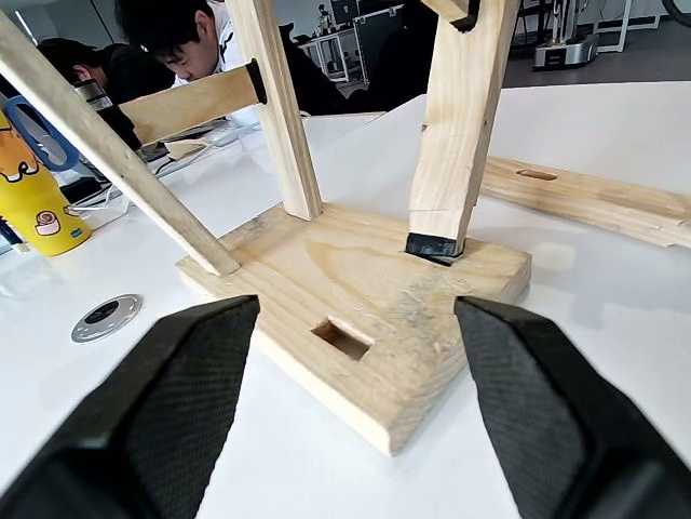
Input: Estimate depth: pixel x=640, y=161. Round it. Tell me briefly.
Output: Relative to the camera, pixel x=640, y=161 sits at a depth of 28 cm.
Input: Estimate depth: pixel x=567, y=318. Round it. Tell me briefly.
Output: Relative to the camera, pixel x=567, y=318 sits at a depth of 17 cm.
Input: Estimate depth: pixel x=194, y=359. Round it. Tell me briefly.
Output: Relative to the camera, pixel x=194, y=359 sits at a depth of 7 cm.
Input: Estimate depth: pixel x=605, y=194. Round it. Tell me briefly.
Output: Relative to the camera, pixel x=605, y=194 sits at a depth of 22 cm.
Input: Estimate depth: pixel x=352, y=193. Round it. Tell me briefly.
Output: Relative to the camera, pixel x=352, y=193 sits at a depth of 37 cm.
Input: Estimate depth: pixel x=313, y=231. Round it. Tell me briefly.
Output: Relative to the camera, pixel x=313, y=231 sits at a depth of 26 cm.
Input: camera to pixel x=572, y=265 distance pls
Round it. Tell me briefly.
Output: Pixel x=572, y=265 appears at a camera distance of 20 cm.
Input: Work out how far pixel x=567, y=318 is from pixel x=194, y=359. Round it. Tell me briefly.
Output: From pixel x=567, y=318 to pixel x=194, y=359 it is 18 cm.
